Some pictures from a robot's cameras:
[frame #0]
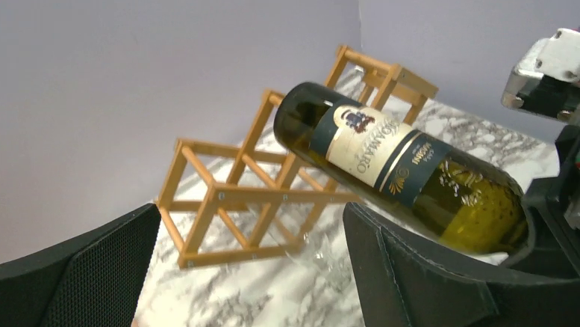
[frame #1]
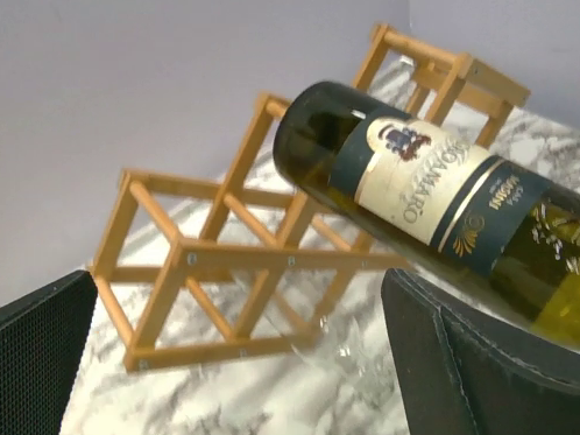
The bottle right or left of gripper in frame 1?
right
